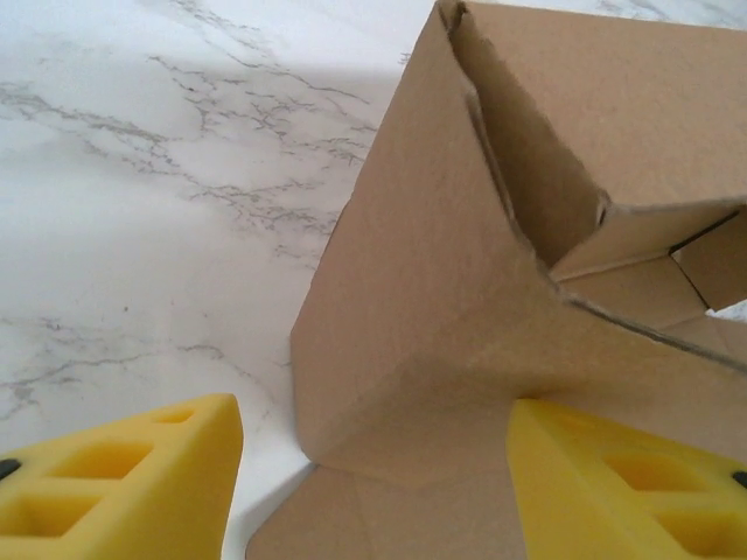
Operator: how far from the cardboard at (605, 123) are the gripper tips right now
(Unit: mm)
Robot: About 69mm
